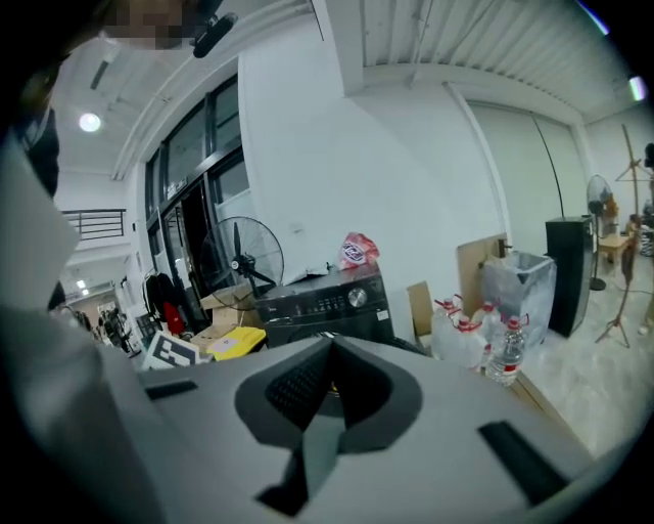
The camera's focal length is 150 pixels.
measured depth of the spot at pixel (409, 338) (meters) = 1.16
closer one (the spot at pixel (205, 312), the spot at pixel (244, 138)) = spot at pixel (244, 138)
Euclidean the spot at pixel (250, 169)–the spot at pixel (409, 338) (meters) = 2.22
